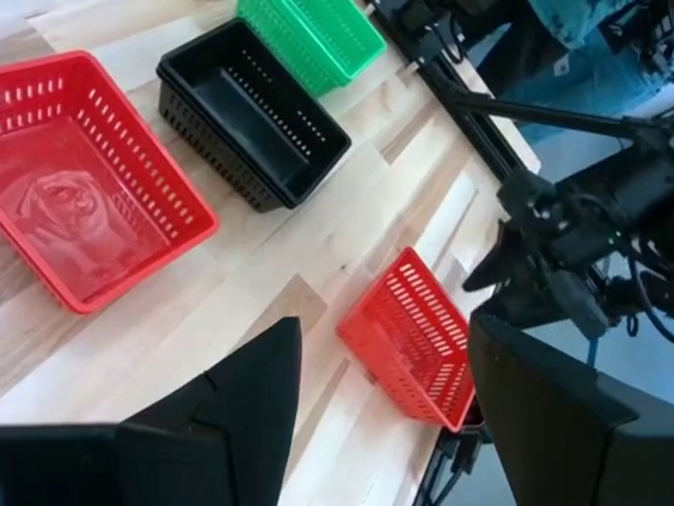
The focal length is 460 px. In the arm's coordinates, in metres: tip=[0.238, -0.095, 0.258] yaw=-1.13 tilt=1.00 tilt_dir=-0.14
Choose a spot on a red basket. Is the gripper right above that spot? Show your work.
Red basket: at (34, 131)
Going straight down, the gripper lands at: (94, 419)
Error right in the picture ≈ -0.081 m
Error up in the picture ≈ 0.195 m
Picture right, in the arm's axes = (cos(yaw), sin(yaw)) = (cos(-1.13), sin(-1.13)) = (0.427, -0.904)
Picture up, in the arm's axes = (-sin(yaw), cos(yaw)) = (0.904, 0.427)
Move = error right × picture right + error up × picture up = -0.081 × (0.427, -0.904) + 0.195 × (0.904, 0.427) = (0.142, 0.156) m
Target = tip + move = (0.238, -0.095) + (0.142, 0.156) = (0.380, 0.061) m
Length of the move = √(0.142² + 0.156²) = 0.211 m
Lined up (within 0.02 m)? 0.211 ≥ 0.02, so no
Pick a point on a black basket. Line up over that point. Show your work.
Black basket: at (236, 106)
Going straight down, the gripper lands at: (94, 419)
Error right in the picture ≈ 0.068 m
Error up in the picture ≈ 0.301 m
Picture right, in the arm's axes = (cos(yaw), sin(yaw)) = (cos(-1.13), sin(-1.13)) = (0.427, -0.904)
Picture up, in the arm's axes = (-sin(yaw), cos(yaw)) = (0.904, 0.427)
Move = error right × picture right + error up × picture up = 0.068 × (0.427, -0.904) + 0.301 × (0.904, 0.427) = (0.301, 0.067) m
Target = tip + move = (0.238, -0.095) + (0.301, 0.067) = (0.539, -0.028) m
Length of the move = √(0.301² + 0.067²) = 0.308 m
Lined up to begin with (within 0.02 m)? 0.308 ≥ 0.02, so no
